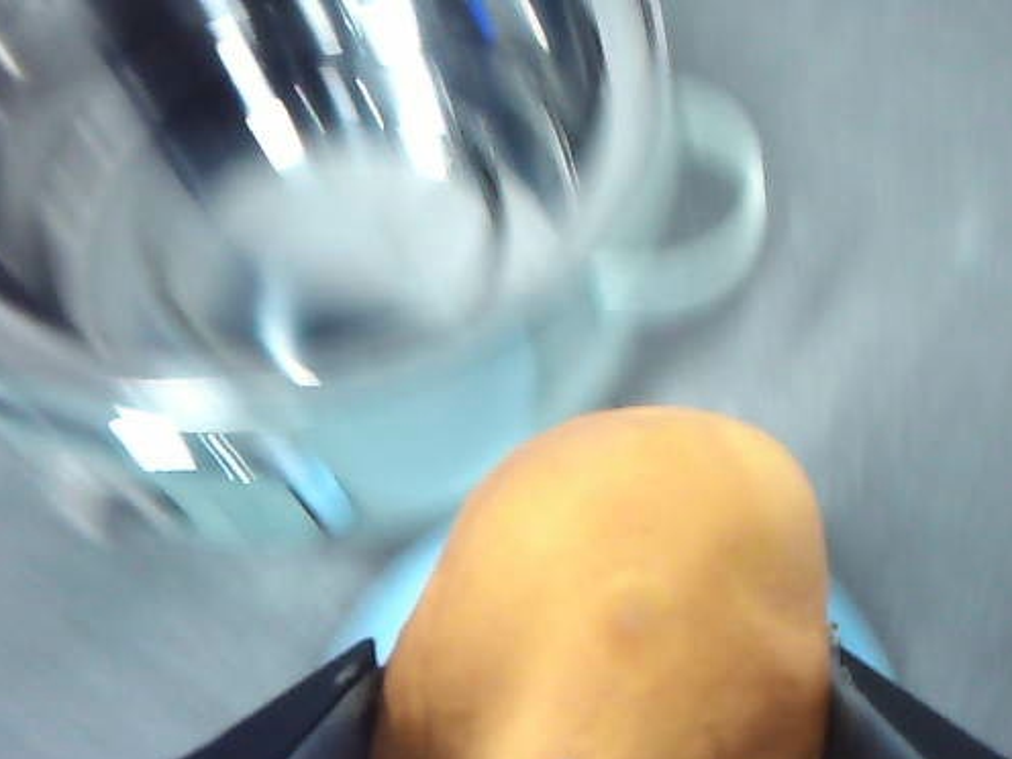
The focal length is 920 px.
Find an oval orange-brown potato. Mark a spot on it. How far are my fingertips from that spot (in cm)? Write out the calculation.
Where the fingertips would meet: pixel (595, 664), depth ≈ 13.4 cm
Oval orange-brown potato: pixel (604, 704), depth ≈ 9.4 cm
Ahead = object depth - fingertip depth = 9.4 - 13.4 = -4.0 cm
Right of the fingertips ≈ 0.1 cm
Down from the fingertips ≈ -0.4 cm
Total distance = √(ahead² + right² + down²) = √((-4.0)² + 0.1² + (-0.4)²) = 4.0 cm
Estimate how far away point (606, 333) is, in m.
0.304
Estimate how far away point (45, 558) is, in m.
0.351
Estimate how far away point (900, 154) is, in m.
0.428
